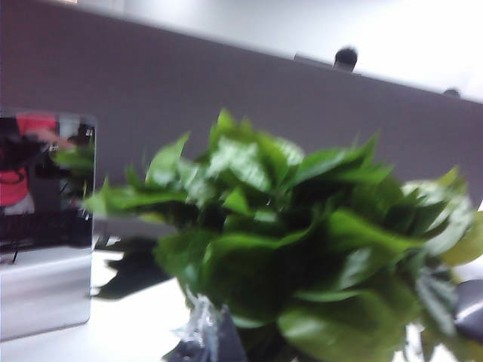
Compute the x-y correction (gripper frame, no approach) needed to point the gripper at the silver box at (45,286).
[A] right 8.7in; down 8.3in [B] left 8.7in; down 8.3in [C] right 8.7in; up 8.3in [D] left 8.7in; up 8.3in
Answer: B
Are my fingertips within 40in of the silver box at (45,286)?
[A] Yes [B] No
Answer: A
